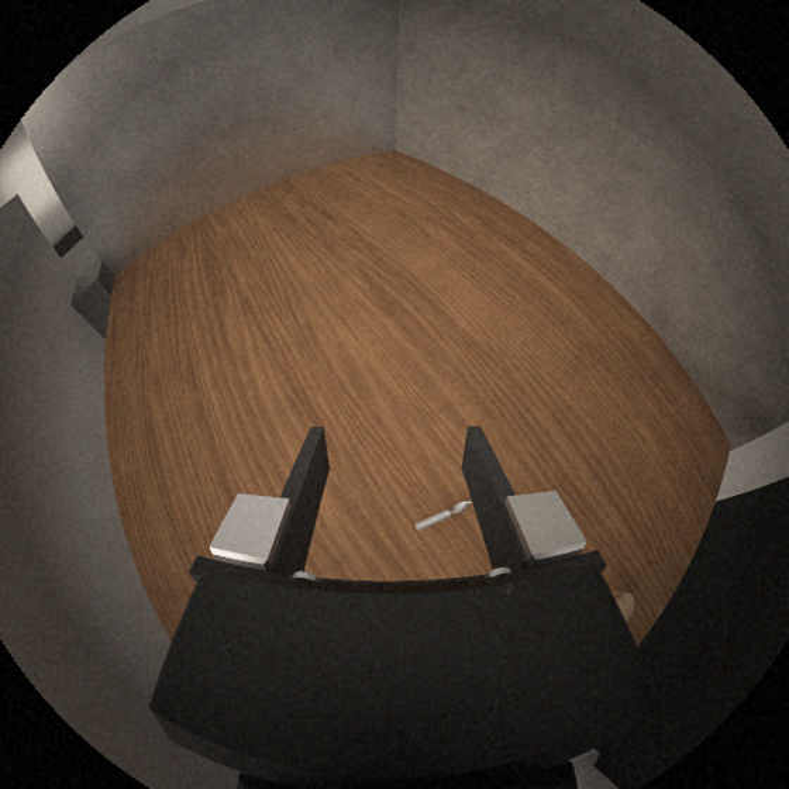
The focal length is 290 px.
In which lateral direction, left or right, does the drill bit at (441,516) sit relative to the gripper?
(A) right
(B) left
(A) right
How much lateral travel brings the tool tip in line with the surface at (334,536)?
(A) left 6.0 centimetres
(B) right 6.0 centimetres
(A) left 6.0 centimetres
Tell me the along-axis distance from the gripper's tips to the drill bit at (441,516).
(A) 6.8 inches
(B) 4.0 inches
(B) 4.0 inches
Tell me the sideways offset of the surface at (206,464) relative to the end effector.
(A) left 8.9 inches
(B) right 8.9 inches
(A) left 8.9 inches
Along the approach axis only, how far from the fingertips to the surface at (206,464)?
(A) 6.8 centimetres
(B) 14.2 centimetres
(B) 14.2 centimetres
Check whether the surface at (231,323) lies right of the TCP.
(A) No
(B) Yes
(A) No
